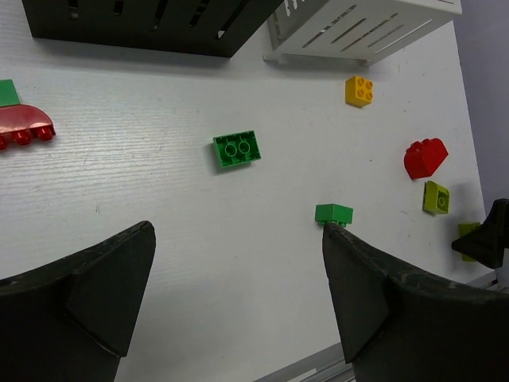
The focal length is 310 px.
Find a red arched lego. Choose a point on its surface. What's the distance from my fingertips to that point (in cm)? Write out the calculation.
Where the fingertips would meet: pixel (237, 229), depth ≈ 14.9 cm
Red arched lego: pixel (425, 155), depth ≈ 45.6 cm
Forward = object depth - fingertip depth = 45.6 - 14.9 = 30.7 cm
Right of the fingertips ≈ 26.6 cm
Down from the fingertips ≈ -7.3 cm
Straight-line distance = sqrt(forward^2 + right^2 + down^2) = sqrt(30.7^2 + 26.6^2 + (-7.3)^2) = 41.3 cm
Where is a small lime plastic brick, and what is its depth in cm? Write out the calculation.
Pixel: (437, 196)
Edges: (435, 213), (438, 184)
Apparent size = sqrt((438 - 435)^2 + (213 - 184)^2) = 29 px
Physical size ≈ 4.6 cm
Depth = focal length * physical size / apparent size = 310 * 4.6 / 29 = 49.2 cm
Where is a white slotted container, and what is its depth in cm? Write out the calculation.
Pixel: (364, 31)
Edges: (270, 32), (429, 32)
Apparent size = 429 - 270 = 159 px
Physical size ≈ 19.4 cm
Depth = focal length * physical size / apparent size = 310 * 19.4 / 159 = 37.8 cm
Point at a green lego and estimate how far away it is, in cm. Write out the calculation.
Pixel: (235, 149)
Edges: (216, 153), (257, 144)
Apparent size = sqrt((257 - 216)^2 + (153 - 144)^2) = 42 px
Physical size ≈ 4.5 cm
Depth = focal length * physical size / apparent size = 310 * 4.5 / 42 = 33.2 cm
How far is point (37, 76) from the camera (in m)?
0.263
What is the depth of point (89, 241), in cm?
27.1
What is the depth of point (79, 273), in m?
0.085
